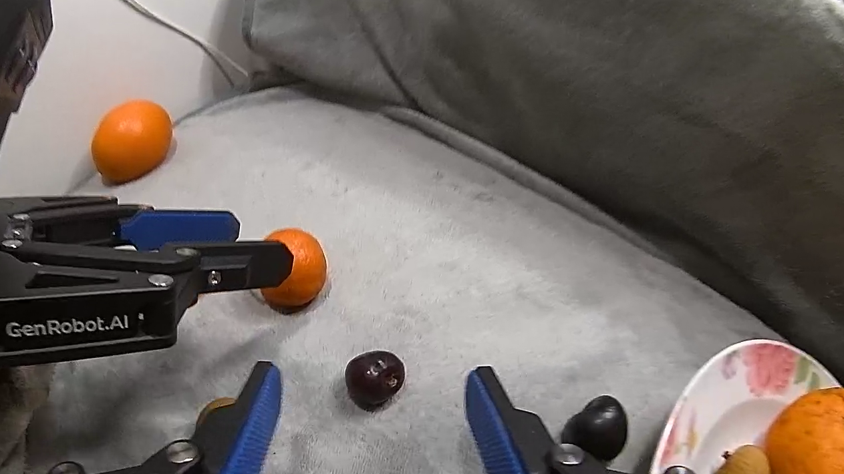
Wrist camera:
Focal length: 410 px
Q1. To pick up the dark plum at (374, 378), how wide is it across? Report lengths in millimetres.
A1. The real-world width of the dark plum at (374, 378) is close to 25 mm.

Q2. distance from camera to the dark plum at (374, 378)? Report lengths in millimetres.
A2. The dark plum at (374, 378) lies at roughly 153 mm from the camera.

